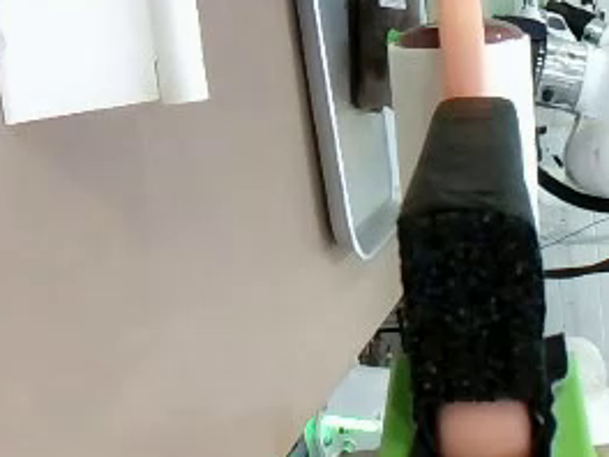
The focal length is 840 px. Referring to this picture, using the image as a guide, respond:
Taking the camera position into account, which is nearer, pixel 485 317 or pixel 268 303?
pixel 485 317

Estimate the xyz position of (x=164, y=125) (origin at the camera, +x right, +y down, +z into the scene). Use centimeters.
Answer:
(-9.9, -7.0, 58.1)

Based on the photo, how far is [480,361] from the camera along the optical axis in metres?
0.10

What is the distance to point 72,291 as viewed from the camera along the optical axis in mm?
476

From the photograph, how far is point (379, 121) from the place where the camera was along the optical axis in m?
1.04

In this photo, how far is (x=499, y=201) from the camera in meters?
0.10

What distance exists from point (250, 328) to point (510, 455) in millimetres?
587

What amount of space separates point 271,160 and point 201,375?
0.717 feet

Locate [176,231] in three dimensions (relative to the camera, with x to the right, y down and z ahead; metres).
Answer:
(-0.091, 0.003, 0.588)

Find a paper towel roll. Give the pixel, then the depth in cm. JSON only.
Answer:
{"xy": [98, 17], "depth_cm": 43.2}

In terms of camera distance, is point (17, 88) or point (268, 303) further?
point (268, 303)

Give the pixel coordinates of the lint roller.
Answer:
[430,81]

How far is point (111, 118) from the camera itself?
20.46 inches

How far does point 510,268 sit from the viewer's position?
3.87 inches

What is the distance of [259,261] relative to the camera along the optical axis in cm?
71.3

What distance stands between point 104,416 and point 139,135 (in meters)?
0.18

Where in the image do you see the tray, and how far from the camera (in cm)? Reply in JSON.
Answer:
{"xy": [321, 98], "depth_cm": 82.0}

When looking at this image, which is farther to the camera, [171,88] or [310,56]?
[310,56]

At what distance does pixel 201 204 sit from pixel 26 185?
19.9 cm

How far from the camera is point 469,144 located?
0.12m

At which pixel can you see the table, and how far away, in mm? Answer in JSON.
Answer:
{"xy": [28, 375], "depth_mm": 436}
